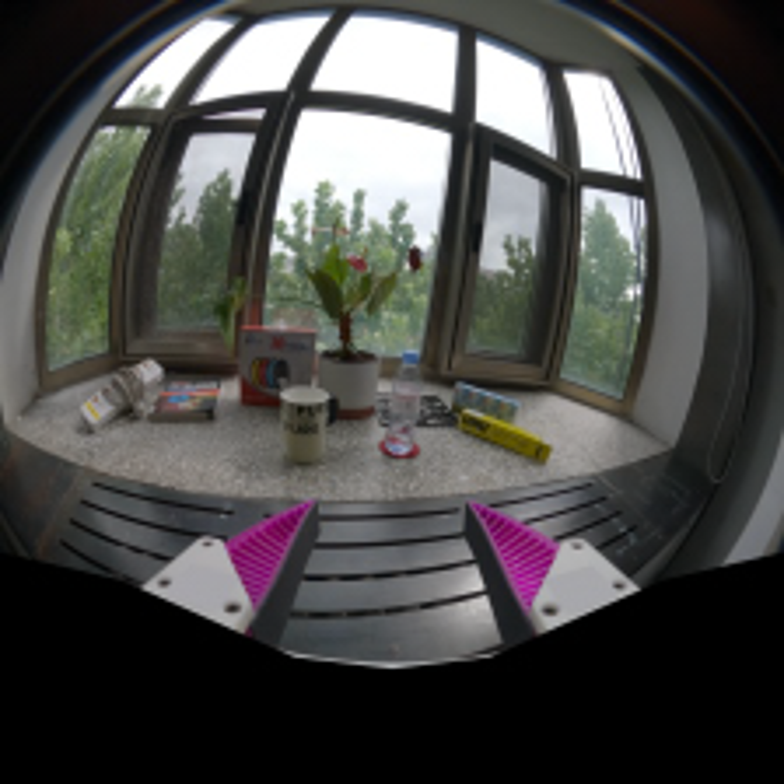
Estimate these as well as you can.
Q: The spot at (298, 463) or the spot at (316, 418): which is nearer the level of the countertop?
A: spot at (298, 463)
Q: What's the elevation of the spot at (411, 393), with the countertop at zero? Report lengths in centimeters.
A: 14.4
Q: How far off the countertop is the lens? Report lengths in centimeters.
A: 33.4
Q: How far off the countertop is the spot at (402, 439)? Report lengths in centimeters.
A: 4.0
